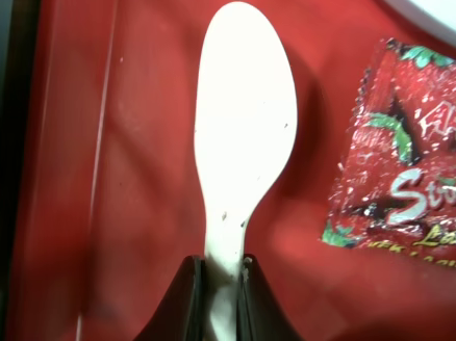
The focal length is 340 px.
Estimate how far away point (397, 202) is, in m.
0.085
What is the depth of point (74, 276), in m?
0.103
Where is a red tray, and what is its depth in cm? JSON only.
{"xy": [111, 220], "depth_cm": 10.4}
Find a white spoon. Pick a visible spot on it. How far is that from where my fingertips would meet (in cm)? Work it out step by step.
Where the fingertips would meet: at (221, 274), depth ~ 9.5 cm
White spoon: at (246, 98), depth ~ 9.1 cm
Forward = object depth - fingertip depth = 9.1 - 9.5 = -0.4 cm
Right of the fingertips ~ 0.7 cm
Down from the fingertips ~ -4.9 cm
Straight-line distance = sqrt(forward**2 + right**2 + down**2) = sqrt((-0.4)**2 + 0.7**2 + (-4.9)**2) = 5.0 cm
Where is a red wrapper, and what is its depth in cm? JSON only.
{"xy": [445, 195], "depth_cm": 8.6}
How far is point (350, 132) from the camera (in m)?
0.091
